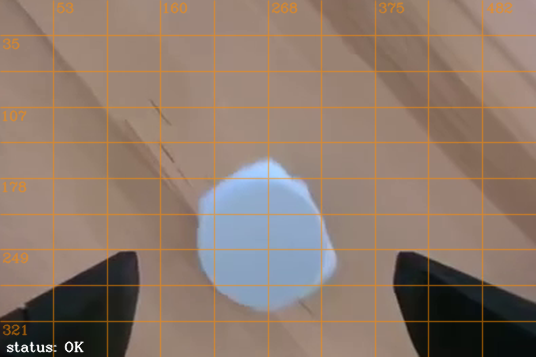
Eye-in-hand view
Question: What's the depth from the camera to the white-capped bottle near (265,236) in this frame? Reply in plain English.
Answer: 13.8 centimetres.

